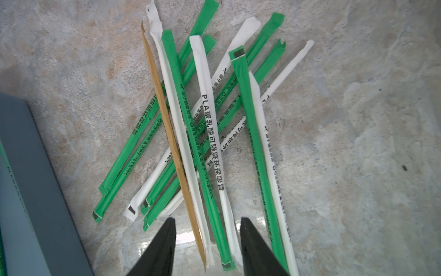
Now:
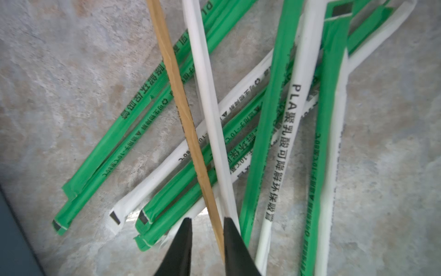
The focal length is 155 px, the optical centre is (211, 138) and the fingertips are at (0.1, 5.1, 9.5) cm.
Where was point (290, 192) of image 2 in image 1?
[254, 174]
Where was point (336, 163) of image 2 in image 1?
[267, 148]
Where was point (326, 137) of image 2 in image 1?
[255, 131]
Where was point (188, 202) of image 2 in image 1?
[174, 188]
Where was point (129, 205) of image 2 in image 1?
[140, 197]
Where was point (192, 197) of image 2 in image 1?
[176, 184]
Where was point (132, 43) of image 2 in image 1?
[139, 89]
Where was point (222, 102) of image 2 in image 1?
[191, 113]
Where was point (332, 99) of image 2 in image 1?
[252, 106]
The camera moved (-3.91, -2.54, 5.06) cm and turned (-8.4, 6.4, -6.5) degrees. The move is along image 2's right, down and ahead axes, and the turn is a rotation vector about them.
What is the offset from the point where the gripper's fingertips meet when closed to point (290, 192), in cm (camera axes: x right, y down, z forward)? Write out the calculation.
Same point in image 1: (254, 174)
Lens distortion: small
Without the rotation = (254, 174) rotated by (8.4, -6.4, 6.5) degrees = (232, 154)
Parallax in x = 232 - 290 = -58 px
Pixels from centre = 232 - 211 = 21 px
Depth = (focal length * move right - pixels from centre * move ahead) / parallax = (155 * (-3.91) - 21 * 5.06) / (-58) = (-606.05 - 106.26) / (-58) = -712.31 / (-58) = 12.3 cm
Right of the camera: about 6.3 cm
Down from the camera: about 4.1 cm
Offset = (right, down, depth) - fingertips = (6.3, 4.1, 12.3) - (0.1, 5.1, 9.5) = (6.2, -1.0, 2.8) cm
Is that point where the fingertips would close? no
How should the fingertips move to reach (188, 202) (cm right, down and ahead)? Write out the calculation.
Same point in image 1: (174, 188)
Lens distortion: small
Without the rotation = (174, 188) rotated by (8.4, -6.4, 6.5) degrees = (153, 160)
Parallax in y = 160 - 202 = -42 px
Pixels from centre = 160 - 138 = 22 px
Depth = (focal length * move down - pixels from centre * move ahead) / parallax = (155 * (-2.54) - 22 * 5.06) / (-42) = (-393.7 - 111.32) / (-42) = -505.02 / (-42) = 12.0 cm
Right of the camera: about -1.8 cm
Down from the camera: about 4.7 cm
Offset = (right, down, depth) - fingertips = (-1.8, 4.7, 12.0) - (0.1, 5.1, 9.5) = (-1.9, -0.4, 2.5) cm
Is that point where the fingertips would close? no
